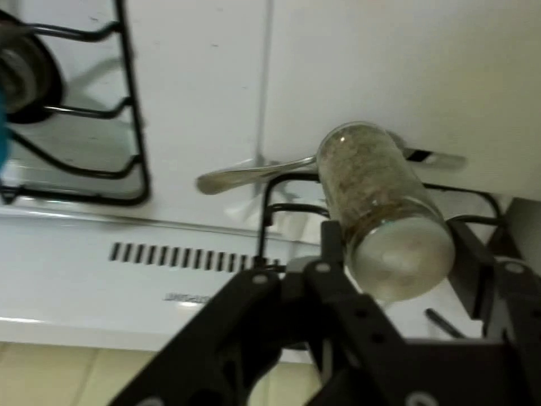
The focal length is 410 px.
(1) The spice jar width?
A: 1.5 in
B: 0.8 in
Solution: A
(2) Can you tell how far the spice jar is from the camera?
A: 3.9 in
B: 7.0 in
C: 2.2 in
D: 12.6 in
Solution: B
